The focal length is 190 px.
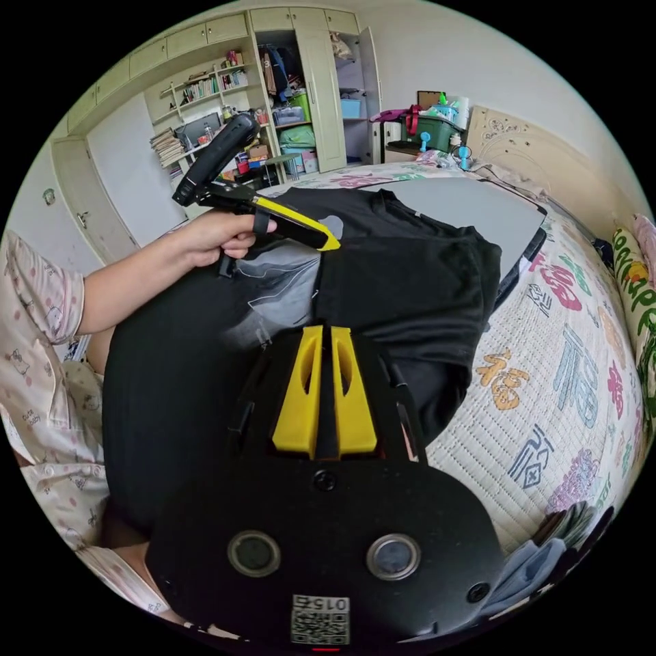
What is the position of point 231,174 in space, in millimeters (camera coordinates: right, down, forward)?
(-1902, -3080, 2727)

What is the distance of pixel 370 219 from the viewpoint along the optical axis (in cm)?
51.3

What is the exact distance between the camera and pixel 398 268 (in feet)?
1.238

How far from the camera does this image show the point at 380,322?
311mm

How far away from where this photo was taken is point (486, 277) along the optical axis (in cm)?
32.9

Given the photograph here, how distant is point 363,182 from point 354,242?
0.806m

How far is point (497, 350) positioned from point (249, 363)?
1.440 feet

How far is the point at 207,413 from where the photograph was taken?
0.248 meters

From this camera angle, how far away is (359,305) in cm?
33.8

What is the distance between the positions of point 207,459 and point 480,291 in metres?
0.560

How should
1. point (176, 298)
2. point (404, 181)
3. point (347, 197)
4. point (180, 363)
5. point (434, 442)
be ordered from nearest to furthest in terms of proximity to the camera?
point (434, 442), point (180, 363), point (176, 298), point (347, 197), point (404, 181)

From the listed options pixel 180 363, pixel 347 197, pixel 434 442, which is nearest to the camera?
pixel 434 442

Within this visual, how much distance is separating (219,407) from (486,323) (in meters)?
0.490

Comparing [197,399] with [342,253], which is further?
[342,253]

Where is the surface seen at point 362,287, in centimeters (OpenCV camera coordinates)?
(6.4, -8.8, 36.2)

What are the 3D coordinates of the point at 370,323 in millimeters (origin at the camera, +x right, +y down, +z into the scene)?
(69, -16, 313)

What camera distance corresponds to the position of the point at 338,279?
38.2 cm

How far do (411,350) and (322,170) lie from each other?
4.246 metres

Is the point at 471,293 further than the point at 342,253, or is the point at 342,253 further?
the point at 342,253

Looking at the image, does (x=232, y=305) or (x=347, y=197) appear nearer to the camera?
(x=232, y=305)

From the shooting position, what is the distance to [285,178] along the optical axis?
113.00 inches

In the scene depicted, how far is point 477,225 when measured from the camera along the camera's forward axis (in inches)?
19.64

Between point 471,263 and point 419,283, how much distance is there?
0.154 metres
